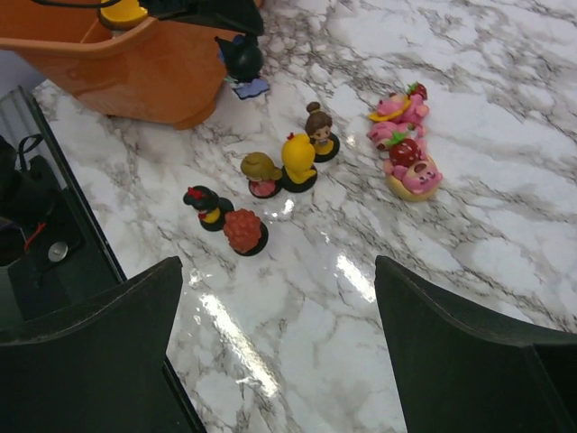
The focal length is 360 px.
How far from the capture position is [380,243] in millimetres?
382

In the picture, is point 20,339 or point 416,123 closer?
point 20,339

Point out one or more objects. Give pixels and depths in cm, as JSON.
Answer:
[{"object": "tub", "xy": [135, 72], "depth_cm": 39.3}]

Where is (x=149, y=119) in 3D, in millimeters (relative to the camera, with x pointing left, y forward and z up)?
(197, 489, 137)

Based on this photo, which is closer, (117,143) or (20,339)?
(20,339)

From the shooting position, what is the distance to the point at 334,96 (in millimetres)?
473

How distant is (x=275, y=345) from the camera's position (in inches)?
14.41

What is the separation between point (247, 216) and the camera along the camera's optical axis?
1.230 feet

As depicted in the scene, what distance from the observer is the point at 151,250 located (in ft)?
1.461

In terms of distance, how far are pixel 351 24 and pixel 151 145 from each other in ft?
1.125

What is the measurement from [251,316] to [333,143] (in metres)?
0.225

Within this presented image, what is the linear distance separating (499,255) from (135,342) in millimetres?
353

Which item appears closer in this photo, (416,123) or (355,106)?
(416,123)

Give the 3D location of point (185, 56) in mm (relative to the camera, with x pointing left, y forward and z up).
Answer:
(123, 410, 189)

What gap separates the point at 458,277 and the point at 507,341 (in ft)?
1.050

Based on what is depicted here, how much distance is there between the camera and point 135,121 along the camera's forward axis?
0.541m

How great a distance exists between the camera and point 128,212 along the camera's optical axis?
477 mm

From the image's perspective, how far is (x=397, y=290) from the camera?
0.118 m
